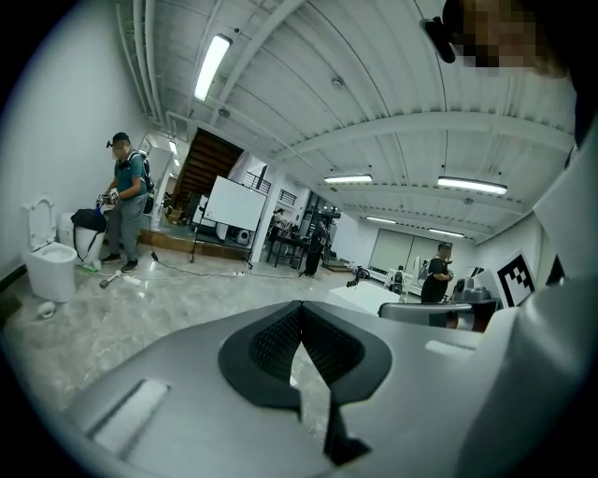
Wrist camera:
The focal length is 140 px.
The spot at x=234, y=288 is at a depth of 1981mm.
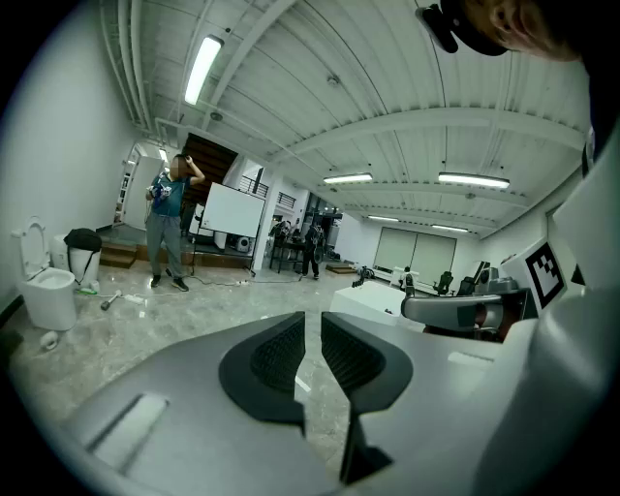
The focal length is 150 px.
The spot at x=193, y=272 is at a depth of 2118mm.
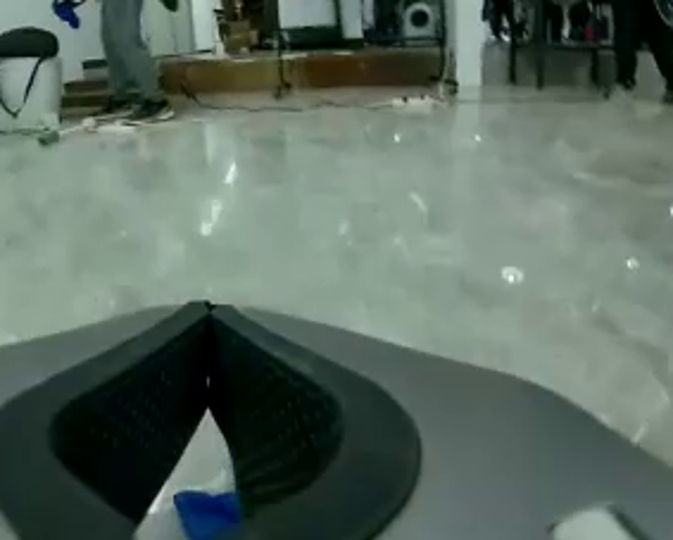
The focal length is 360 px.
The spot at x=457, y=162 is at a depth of 1198mm.
